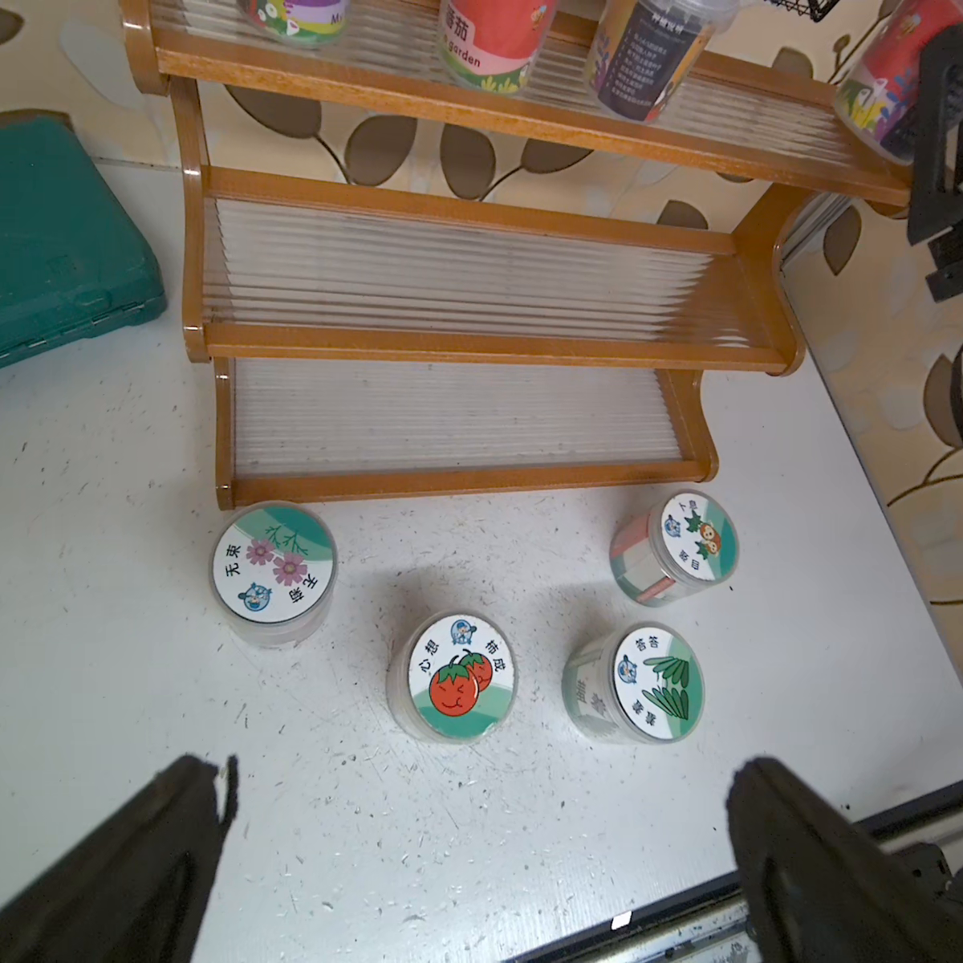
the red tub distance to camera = 268 mm.
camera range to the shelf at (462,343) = 377 mm.
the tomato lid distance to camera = 366 mm.
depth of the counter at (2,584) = 384 mm.
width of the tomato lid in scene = 75 mm.
